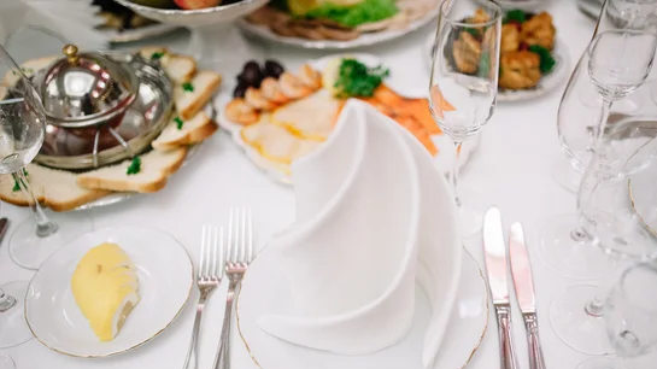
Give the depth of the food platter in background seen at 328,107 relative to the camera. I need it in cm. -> approximately 111.7 cm
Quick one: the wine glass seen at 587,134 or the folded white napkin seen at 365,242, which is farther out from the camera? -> the wine glass
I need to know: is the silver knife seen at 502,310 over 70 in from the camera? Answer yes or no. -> no
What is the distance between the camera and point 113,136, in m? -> approximately 1.055 m
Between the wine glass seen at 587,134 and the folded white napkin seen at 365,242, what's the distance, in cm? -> approximately 30.9 cm
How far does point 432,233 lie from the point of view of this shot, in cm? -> approximately 83.0 cm
